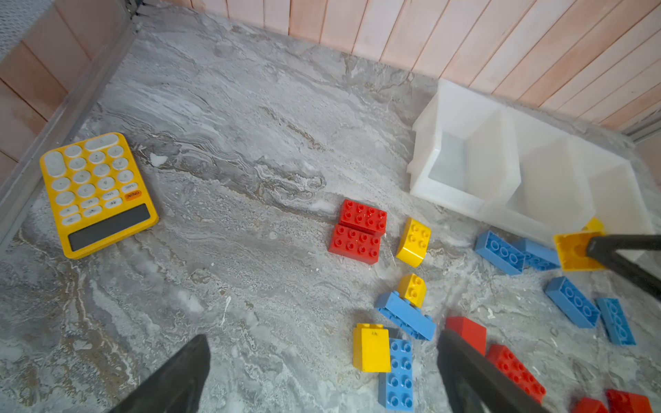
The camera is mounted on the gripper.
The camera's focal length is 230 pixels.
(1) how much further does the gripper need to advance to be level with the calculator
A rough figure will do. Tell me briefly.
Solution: 188 mm forward.
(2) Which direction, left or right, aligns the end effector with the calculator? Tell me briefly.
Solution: Looks like left.
